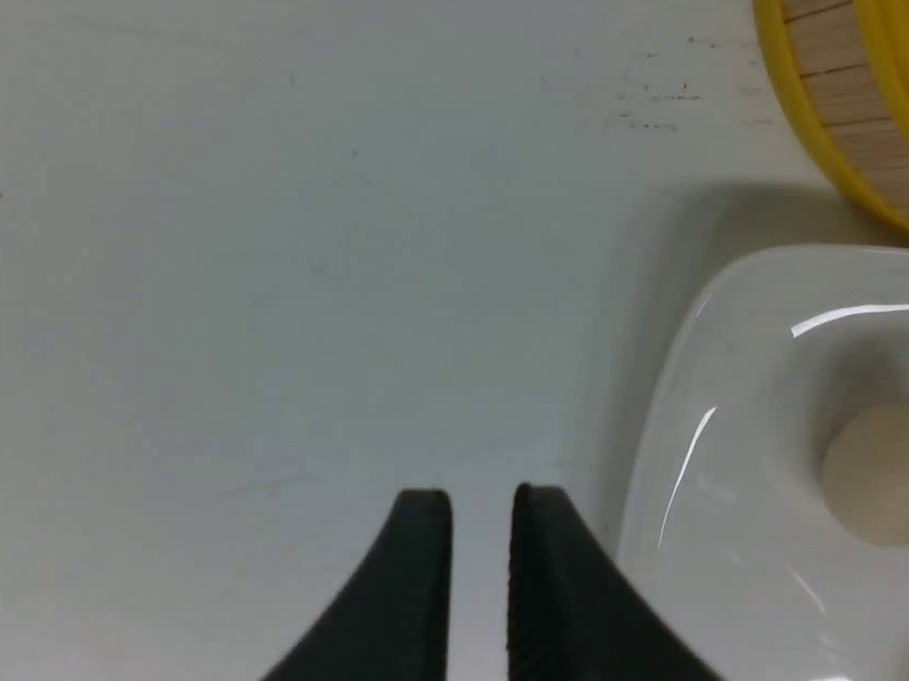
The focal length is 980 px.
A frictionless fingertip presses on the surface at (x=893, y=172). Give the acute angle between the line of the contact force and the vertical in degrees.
85
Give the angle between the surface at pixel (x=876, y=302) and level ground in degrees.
21
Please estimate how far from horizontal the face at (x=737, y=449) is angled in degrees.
0
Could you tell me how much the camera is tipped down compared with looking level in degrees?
74
